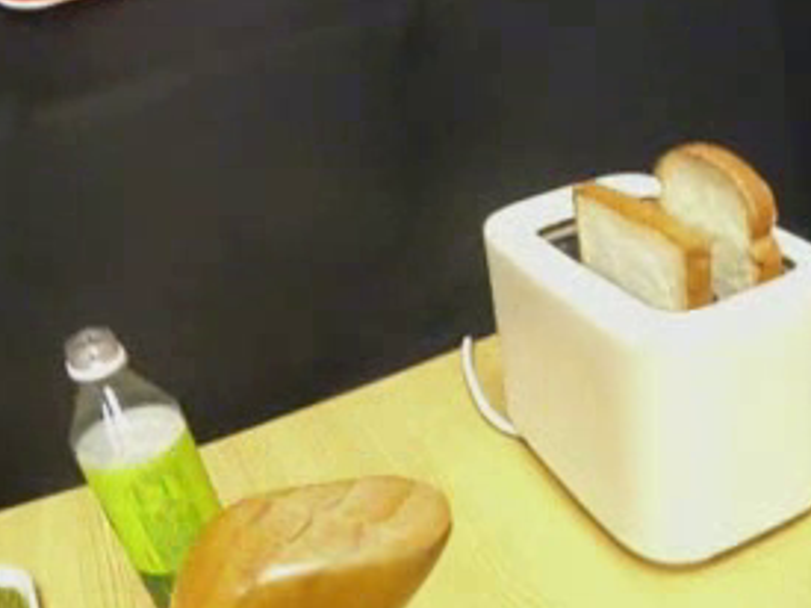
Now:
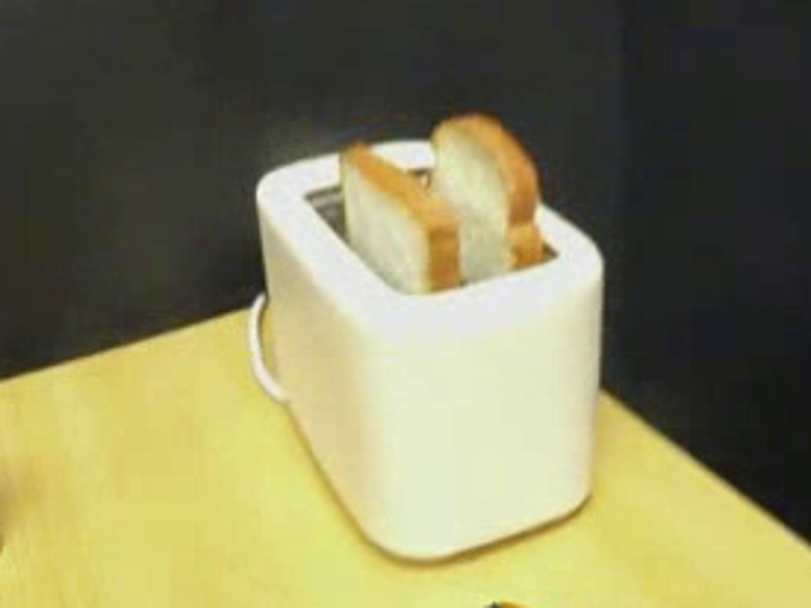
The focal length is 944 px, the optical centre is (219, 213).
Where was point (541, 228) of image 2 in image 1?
[778, 242]
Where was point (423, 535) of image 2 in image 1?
[684, 541]
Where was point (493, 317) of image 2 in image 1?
[745, 329]
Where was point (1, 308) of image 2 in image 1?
[219, 363]
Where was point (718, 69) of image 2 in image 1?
out of view
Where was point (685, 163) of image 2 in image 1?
out of view
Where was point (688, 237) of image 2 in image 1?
out of view
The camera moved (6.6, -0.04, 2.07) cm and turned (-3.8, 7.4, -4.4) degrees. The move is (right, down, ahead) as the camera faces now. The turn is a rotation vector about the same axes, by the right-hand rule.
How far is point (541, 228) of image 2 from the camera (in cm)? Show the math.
In image 1: (778, 242)
Lens distortion: too large to triangulate
Depth ≈ 40.3 cm
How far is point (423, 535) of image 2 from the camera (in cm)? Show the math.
In image 1: (684, 541)
Lens distortion: too large to triangulate
Depth ≈ 40.9 cm
